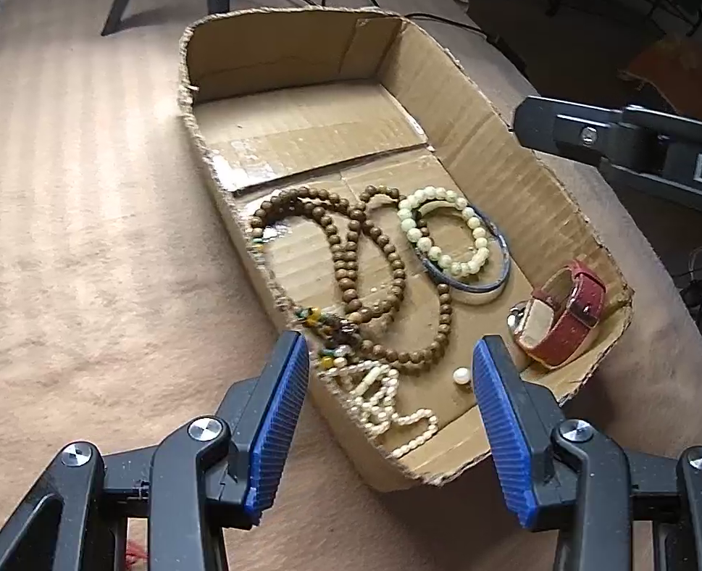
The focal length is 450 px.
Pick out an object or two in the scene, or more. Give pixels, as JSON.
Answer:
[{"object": "long brown wooden bead string", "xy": [357, 267]}, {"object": "single loose pearl", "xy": [461, 374]}, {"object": "cream pearl strand", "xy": [386, 407]}]

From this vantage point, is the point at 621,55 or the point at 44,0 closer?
the point at 44,0

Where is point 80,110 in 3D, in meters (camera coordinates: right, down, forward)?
(-0.183, -0.108, 0.239)

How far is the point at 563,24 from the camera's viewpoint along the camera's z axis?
1384mm

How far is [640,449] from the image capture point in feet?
0.784

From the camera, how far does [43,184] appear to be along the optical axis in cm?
21.0

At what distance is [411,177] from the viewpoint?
0.282 m

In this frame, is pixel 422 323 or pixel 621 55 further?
pixel 621 55

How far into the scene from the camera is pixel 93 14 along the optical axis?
28.3 cm

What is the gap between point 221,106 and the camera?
0.858 ft

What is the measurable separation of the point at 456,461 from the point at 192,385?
11.8 cm

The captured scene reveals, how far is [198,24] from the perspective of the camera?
0.209 m

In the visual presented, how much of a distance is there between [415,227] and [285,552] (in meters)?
0.181

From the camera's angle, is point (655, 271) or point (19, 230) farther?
point (655, 271)

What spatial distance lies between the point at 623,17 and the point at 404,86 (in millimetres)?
2430

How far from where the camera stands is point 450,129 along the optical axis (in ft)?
0.927

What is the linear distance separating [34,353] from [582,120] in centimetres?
24.4

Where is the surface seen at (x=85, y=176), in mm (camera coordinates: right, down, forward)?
(-156, -58, 221)
